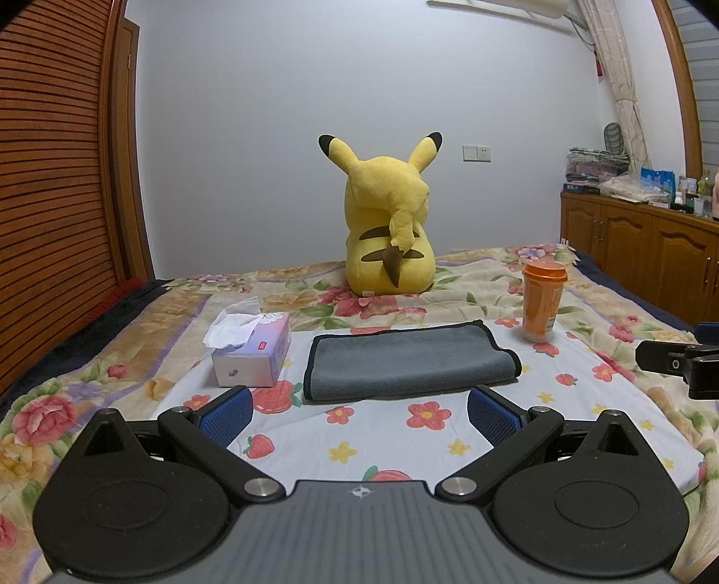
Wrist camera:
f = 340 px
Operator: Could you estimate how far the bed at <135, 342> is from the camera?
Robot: 58.5 centimetres from the camera.
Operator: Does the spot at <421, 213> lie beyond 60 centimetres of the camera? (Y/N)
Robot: Y
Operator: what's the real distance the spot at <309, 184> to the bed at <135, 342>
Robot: They're about 134.7 centimetres apart.
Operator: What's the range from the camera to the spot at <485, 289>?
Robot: Looks like 84.5 centimetres.
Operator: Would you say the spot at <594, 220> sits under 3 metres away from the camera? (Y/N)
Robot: Y
